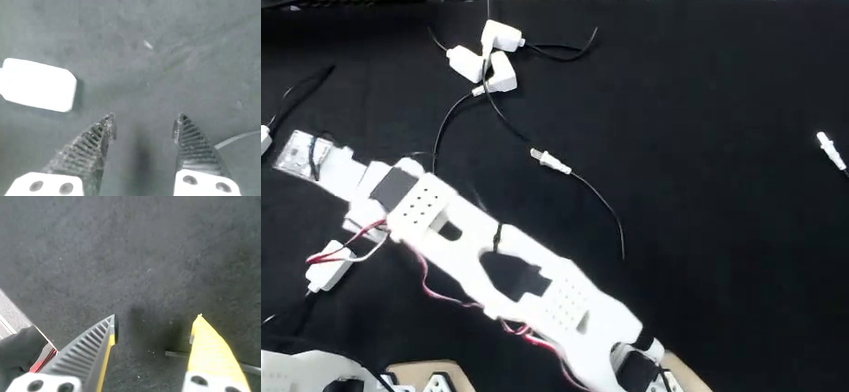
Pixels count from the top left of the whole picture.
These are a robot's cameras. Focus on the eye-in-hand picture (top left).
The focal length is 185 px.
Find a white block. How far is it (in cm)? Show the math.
Position in the image: (39, 84)
Edges: (35, 106), (44, 64)
Size in pixels = √((44 − 35)² + (106 − 64)²) = 43 px
Real size ≈ 3.5 cm
Depth = focal length × real size / size in pixels = 185 × 3.5 / 43 = 15.1 cm
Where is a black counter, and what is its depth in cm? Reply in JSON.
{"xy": [195, 49], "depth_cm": 18.1}
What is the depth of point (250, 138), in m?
0.185
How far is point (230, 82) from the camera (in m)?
0.184
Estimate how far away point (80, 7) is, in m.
0.170
